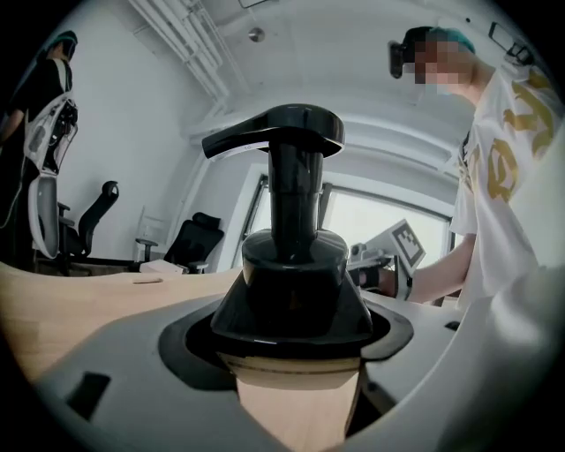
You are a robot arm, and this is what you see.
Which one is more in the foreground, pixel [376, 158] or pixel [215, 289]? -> pixel [215, 289]
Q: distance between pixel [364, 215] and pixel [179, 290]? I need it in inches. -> 64.7
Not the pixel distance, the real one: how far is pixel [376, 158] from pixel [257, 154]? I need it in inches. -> 52.9
